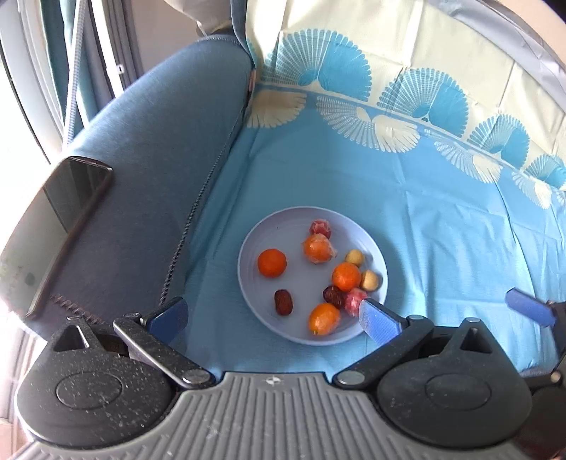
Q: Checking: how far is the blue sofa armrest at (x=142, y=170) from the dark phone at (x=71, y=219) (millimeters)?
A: 95mm
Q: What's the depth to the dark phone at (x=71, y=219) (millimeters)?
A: 177mm
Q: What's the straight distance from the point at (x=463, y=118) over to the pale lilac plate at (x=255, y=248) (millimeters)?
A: 653mm
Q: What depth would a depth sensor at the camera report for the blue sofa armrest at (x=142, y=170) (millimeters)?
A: 245mm
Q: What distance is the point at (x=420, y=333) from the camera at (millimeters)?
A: 79mm
